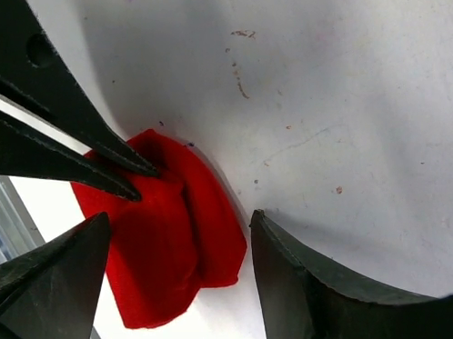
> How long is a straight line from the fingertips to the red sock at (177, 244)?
1.0cm
